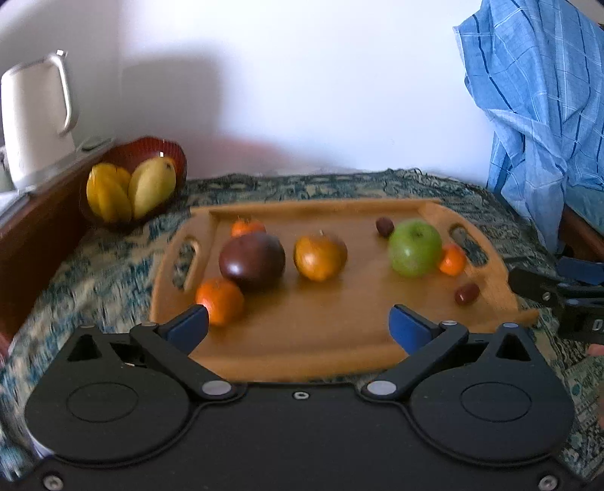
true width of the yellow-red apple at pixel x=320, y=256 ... 52 millimeters
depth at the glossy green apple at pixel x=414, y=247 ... 259 millimeters
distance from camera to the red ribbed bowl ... 480 millimeters
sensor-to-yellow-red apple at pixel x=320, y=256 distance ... 262 millimeters
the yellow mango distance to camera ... 393 millimeters
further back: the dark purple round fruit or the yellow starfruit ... the yellow starfruit
